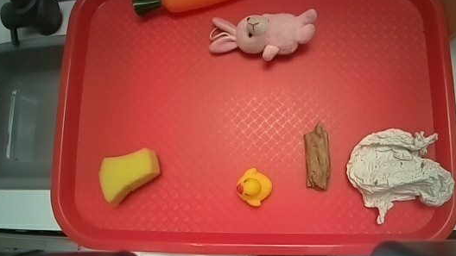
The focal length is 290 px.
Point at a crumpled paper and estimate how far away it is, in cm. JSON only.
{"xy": [398, 171], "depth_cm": 27.6}
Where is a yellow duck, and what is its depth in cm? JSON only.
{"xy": [254, 186], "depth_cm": 29.2}
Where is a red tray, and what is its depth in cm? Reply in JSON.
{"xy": [248, 240], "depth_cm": 29.1}
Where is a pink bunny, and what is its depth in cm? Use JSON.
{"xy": [266, 33], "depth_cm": 30.0}
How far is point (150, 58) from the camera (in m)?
0.325
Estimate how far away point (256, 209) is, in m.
0.305
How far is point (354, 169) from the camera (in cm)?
29.1
